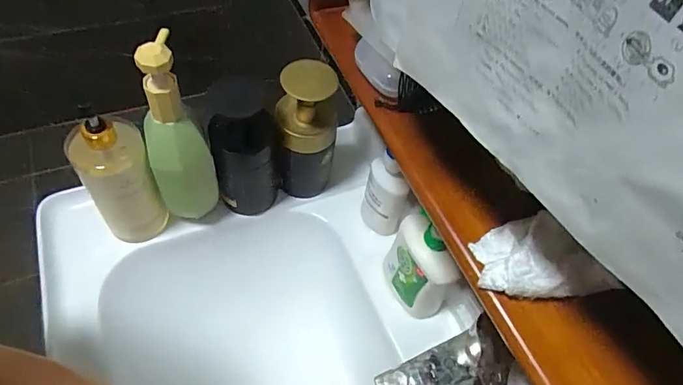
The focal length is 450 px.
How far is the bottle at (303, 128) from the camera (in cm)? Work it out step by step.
Opposite edges: (308, 58), (303, 198)
Real span ≈ 19.1 cm
Span in the image = sqrt((308 - 303)^2 + (198 - 58)^2) = 140 px
Depth = focal length * real span / span in the image = 450 * 19.1 / 140 = 61.4 cm
